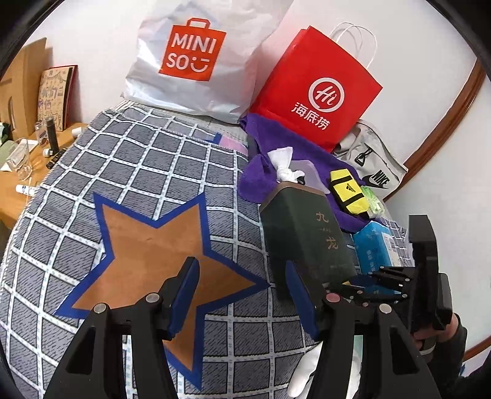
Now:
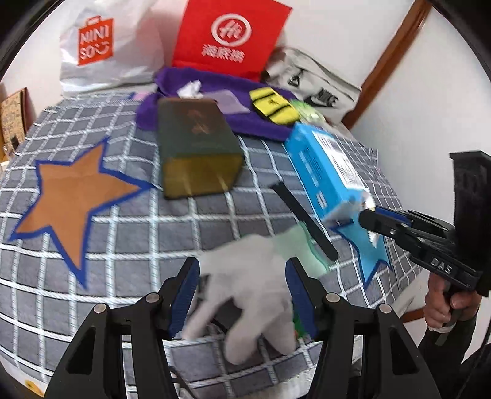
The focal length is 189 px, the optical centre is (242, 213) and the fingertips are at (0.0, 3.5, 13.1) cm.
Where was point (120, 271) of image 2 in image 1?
[240, 371]
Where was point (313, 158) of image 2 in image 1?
[378, 259]
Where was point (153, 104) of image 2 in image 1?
[264, 174]
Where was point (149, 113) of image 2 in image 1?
[259, 184]
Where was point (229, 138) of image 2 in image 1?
[349, 256]
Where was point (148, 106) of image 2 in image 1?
[259, 175]
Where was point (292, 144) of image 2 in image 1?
[362, 239]
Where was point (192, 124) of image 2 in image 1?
[325, 236]
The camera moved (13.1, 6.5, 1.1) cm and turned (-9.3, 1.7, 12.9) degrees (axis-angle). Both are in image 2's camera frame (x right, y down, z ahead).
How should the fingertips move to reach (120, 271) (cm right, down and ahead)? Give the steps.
Match in image 1: (240, 371)
Lens distortion: too large to triangulate
Depth by eye ≈ 13.5 cm
Right of the camera ≈ -10.7 cm
Down from the camera ≈ 5.1 cm
Offset = (right, down, depth) - fingertips = (-10.7, 5.1, 13.5) - (0.0, 3.5, 13.1) = (-10.7, 1.6, 0.4) cm
Between the fingers? no
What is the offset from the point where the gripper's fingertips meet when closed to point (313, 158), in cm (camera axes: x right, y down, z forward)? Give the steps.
Match in image 1: (378, 259)
Lens distortion: too large to triangulate
Depth by eye ≈ 25.4 cm
Right of the camera ≈ 10.3 cm
Down from the camera ≈ -7.9 cm
Offset = (right, down, depth) - fingertips = (10.3, -7.9, 25.4) - (0.0, 3.5, 13.1) = (10.3, -11.4, 12.3) cm
Between the fingers? no
